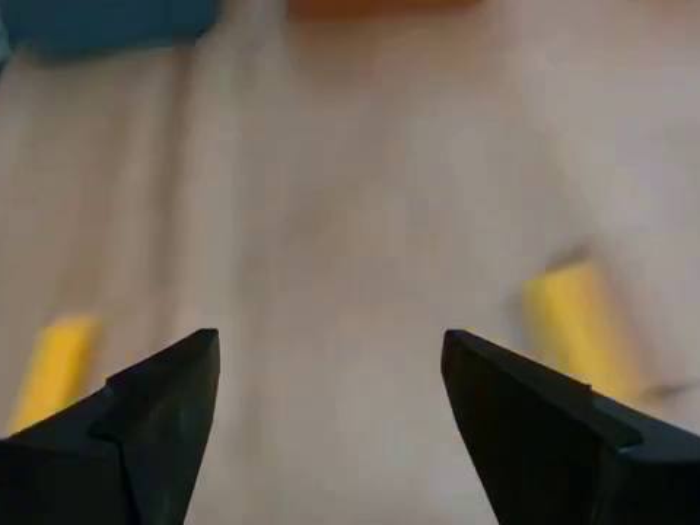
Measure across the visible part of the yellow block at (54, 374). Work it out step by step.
Actual size ≈ 2.8 cm
Edges: (29, 366), (80, 383)
Size in the image = √((80 - 29)² + (383 - 366)²) = 54 px
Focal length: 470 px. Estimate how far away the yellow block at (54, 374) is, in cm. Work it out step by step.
Depth = focal length × actual size / size in the image = 470 × 2.8 / 54 = 24.4 cm
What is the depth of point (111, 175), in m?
0.326
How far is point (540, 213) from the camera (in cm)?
25.7
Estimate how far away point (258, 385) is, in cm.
23.2
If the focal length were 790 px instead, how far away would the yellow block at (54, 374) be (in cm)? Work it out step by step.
Depth = focal length × actual size / size in the image = 790 × 2.8 / 54 = 41.0 cm
